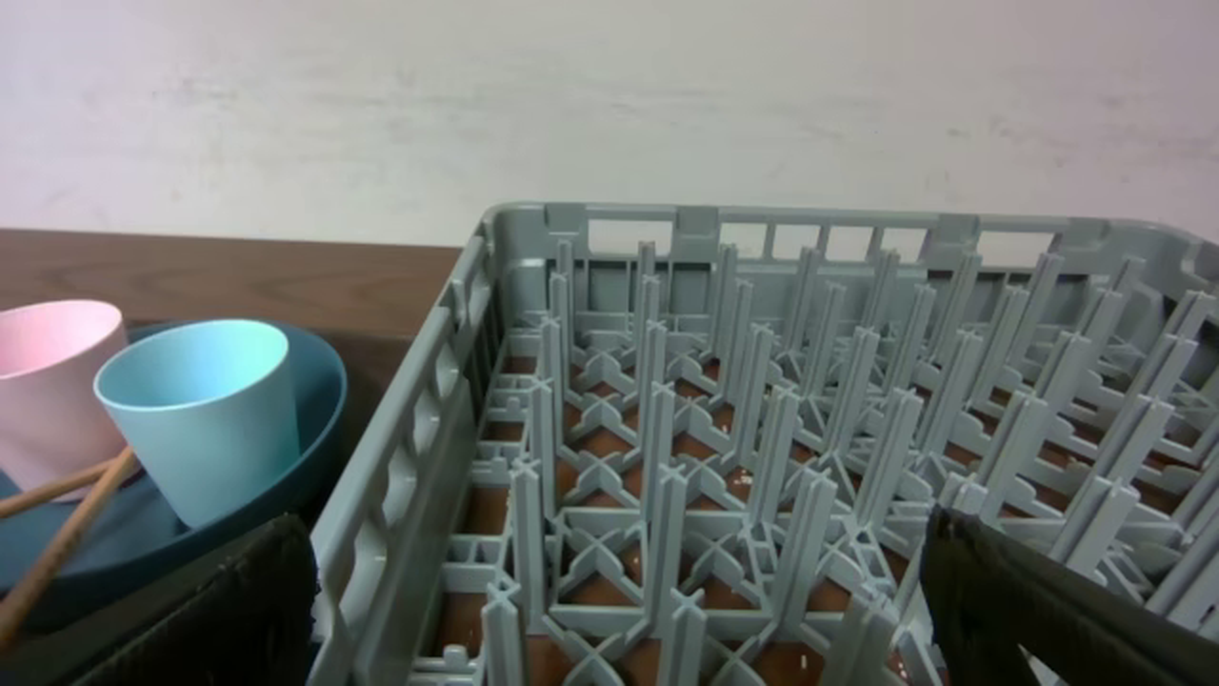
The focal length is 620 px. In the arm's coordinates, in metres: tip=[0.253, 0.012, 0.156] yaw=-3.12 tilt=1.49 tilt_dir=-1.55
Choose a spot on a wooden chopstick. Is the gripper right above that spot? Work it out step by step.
Wooden chopstick: pixel (40, 570)
Spot straight below the gripper: below the picture
Gap right in the picture ≈ -0.200 m
Gap up in the picture ≈ 0.082 m
Picture right, in the arm's axes = (cos(yaw), sin(yaw)) = (cos(-3.12), sin(-3.12)) = (-1.000, -0.022)
Picture up, in the arm's axes = (-sin(yaw), cos(yaw)) = (0.022, -1.000)
Move = gap right × picture right + gap up × picture up = -0.200 × (-1.000, -0.022) + 0.082 × (0.022, -1.000) = (0.202, -0.078) m
New position = tip + move = (0.253, 0.012) + (0.202, -0.078) = (0.455, -0.066) m
Length of the move = √(0.202² + (-0.078)²) = 0.217 m
Lined up (within 0.02 m)? 0.217 ≥ 0.02, so no
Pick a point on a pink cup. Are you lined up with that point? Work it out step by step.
Pink cup: pixel (61, 336)
Spot straight below the gripper: below the picture
Gap right in the picture ≈ -0.275 m
Gap up in the picture ≈ 0.203 m
Picture right, in the arm's axes = (cos(yaw), sin(yaw)) = (cos(-3.12), sin(-3.12)) = (-1.000, -0.022)
Picture up, in the arm's axes = (-sin(yaw), cos(yaw)) = (0.022, -1.000)
Move = gap right × picture right + gap up × picture up = -0.275 × (-1.000, -0.022) + 0.203 × (0.022, -1.000) = (0.279, -0.197) m
New position = tip + move = (0.253, 0.012) + (0.279, -0.197) = (0.532, -0.185) m
Length of the move = √(0.279² + (-0.197)²) = 0.342 m
Lined up (within 0.02 m)? 0.342 ≥ 0.02, so no
